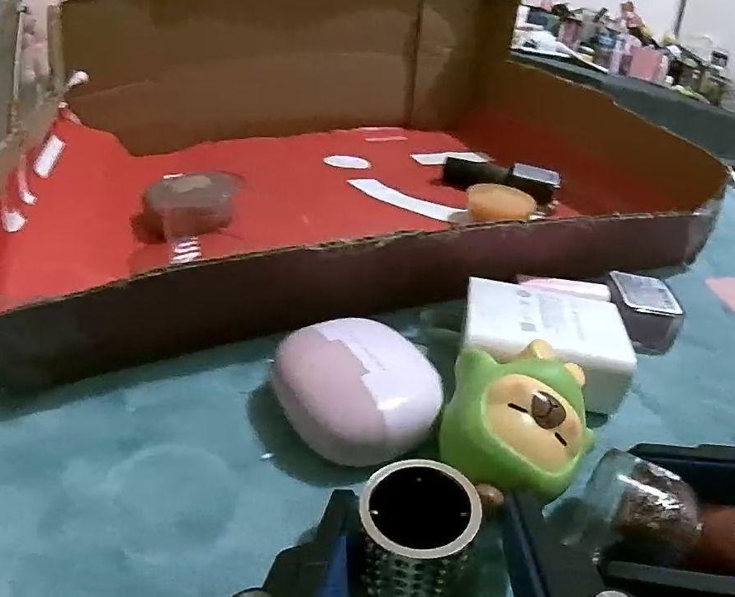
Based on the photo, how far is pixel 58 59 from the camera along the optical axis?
0.931 ft

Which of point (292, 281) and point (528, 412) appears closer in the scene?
point (528, 412)

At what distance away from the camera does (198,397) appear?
6.23 inches

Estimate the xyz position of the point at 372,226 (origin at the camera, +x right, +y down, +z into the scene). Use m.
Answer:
(0.002, -0.037, 0.259)

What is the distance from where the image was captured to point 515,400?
122 mm

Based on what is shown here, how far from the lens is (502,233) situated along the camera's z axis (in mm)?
185

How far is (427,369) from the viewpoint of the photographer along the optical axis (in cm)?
14.6

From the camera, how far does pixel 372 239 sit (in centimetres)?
16.5

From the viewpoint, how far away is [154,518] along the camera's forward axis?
0.119 m

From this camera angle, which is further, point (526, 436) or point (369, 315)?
point (369, 315)

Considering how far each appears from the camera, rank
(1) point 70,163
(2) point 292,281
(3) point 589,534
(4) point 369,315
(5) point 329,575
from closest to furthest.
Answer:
(5) point 329,575 < (3) point 589,534 < (2) point 292,281 < (4) point 369,315 < (1) point 70,163

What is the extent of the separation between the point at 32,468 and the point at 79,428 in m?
0.021

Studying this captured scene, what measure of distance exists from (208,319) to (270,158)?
21.2 cm

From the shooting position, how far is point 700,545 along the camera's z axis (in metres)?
0.097

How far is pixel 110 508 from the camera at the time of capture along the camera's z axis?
0.120 m

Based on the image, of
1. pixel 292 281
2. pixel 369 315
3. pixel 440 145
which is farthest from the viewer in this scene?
pixel 440 145

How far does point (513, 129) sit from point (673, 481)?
354 mm

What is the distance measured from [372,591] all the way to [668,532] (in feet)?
0.242

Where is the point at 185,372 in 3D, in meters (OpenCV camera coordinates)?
(-0.063, 0.024, 0.167)

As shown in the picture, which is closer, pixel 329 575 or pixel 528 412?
pixel 329 575

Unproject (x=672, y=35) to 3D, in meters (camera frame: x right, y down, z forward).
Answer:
(1.362, -1.317, 1.872)

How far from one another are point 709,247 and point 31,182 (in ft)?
1.401

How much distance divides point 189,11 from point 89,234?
200 millimetres
